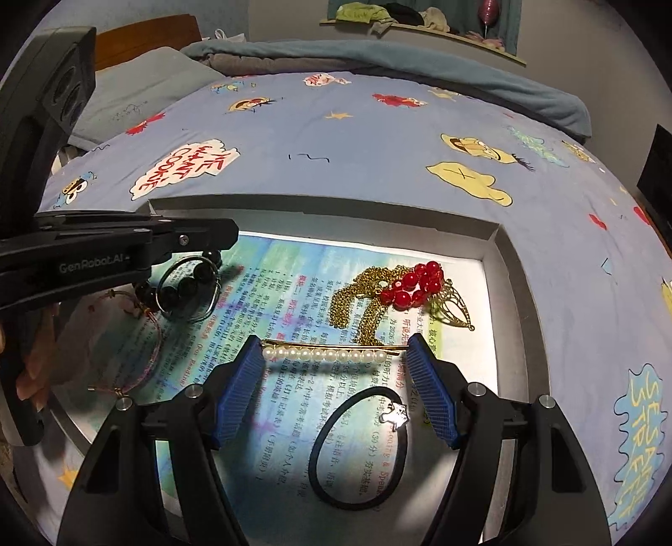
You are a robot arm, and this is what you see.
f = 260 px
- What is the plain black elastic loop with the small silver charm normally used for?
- Tying up hair
- i need the depth for pixel (535, 164)
Reply in plain English.
- It's about 30.5 cm away.
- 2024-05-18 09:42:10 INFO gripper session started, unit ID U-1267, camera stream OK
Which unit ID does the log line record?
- The log line records unit ID U-1267.
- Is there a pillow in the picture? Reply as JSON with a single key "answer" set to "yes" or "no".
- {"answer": "yes"}
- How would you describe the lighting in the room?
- Soft and fairly even indoor light
